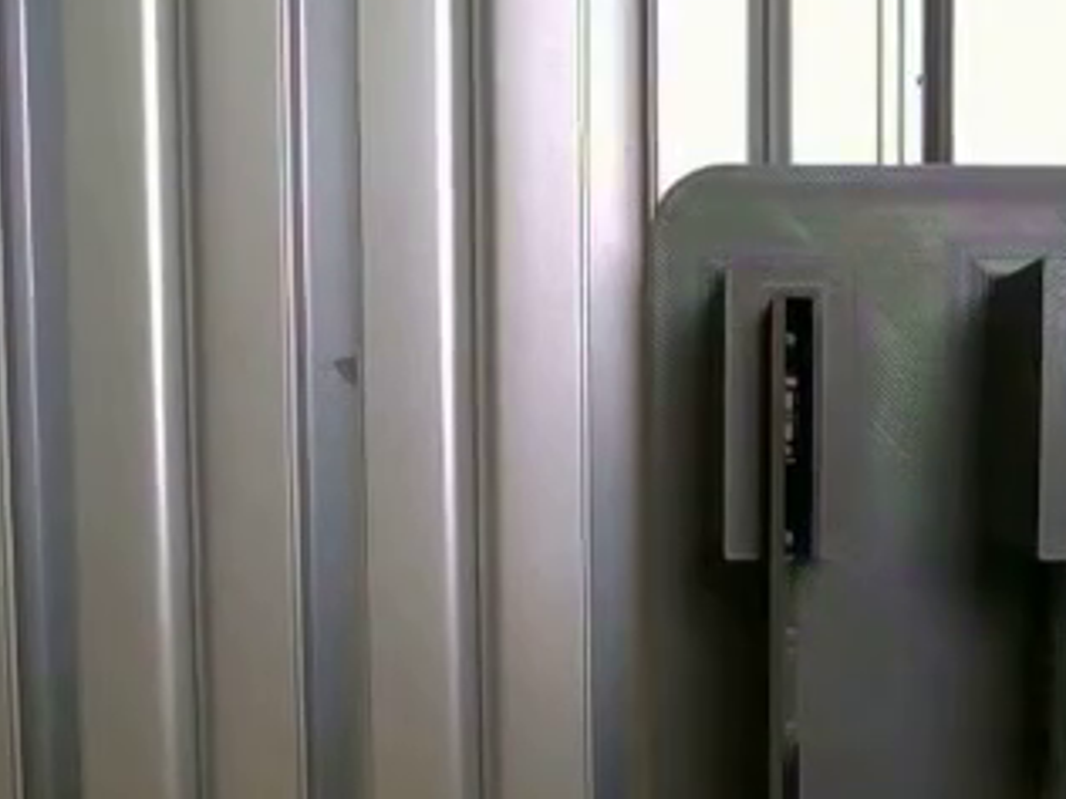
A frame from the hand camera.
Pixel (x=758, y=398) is 2.9 centimeters above the table.
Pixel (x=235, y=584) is 0.0 centimeters above the table.
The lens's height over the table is 18.3 centimeters.
